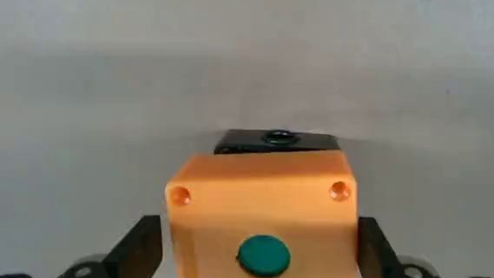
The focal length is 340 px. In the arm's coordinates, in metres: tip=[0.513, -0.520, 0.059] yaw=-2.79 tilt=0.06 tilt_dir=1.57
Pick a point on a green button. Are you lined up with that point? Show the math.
Green button: pixel (263, 255)
Going straight down, the gripper lands at: (261, 221)
Offset right in the picture ≈ 0.002 m
Offset up in the picture ≈ -0.002 m
Picture right, in the arm's axes = (cos(yaw), sin(yaw)) = (cos(-2.79), sin(-2.79)) = (-0.939, -0.344)
Picture up, in the arm's axes = (-sin(yaw), cos(yaw)) = (0.344, -0.939)
Move = offset right × picture right + offset up × picture up = 0.002 × (-0.939, -0.344) + (-0.002) × (0.344, -0.939) = (-0.003, 0.001) m
Target = tip + move = (0.513, -0.520) + (-0.003, 0.001) = (0.510, -0.519) m
Distance to move = √((-0.003)² + 0.001²) = 0.003 m
Lined up (within 0.02 m)? 0.003 < 0.02, so yes
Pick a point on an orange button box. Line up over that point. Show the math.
Orange button box: pixel (263, 233)
Going straight down, the gripper lands at: (261, 221)
Offset right in the picture ≈ 0.003 m
Offset up in the picture ≈ 0.008 m (as if seen from straight overhead; perspective puts the point's pixel below the landing spot)
Picture right, in the arm's axes = (cos(yaw), sin(yaw)) = (cos(-2.79), sin(-2.79)) = (-0.939, -0.344)
Picture up, in the arm's axes = (-sin(yaw), cos(yaw)) = (0.344, -0.939)
Move = offset right × picture right + offset up × picture up = 0.003 × (-0.939, -0.344) + 0.008 × (0.344, -0.939) = (0.000, -0.009) m
Target = tip + move = (0.513, -0.520) + (0.000, -0.009) = (0.513, -0.529) m
Distance to move = √(0.000² + (-0.009)²) = 0.009 m
Lined up already (within 0.02 m)? 0.009 < 0.02, so yes
